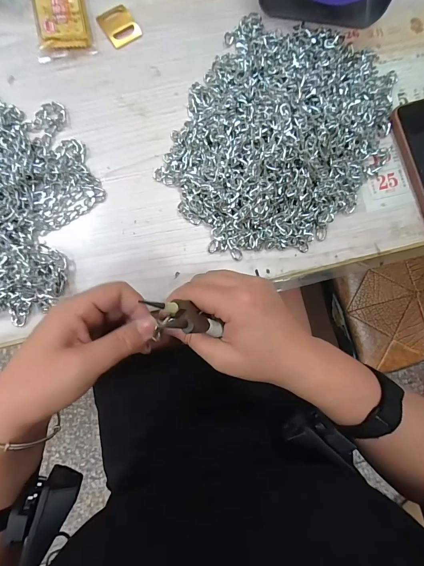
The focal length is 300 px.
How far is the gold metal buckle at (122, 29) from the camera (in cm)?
35.2
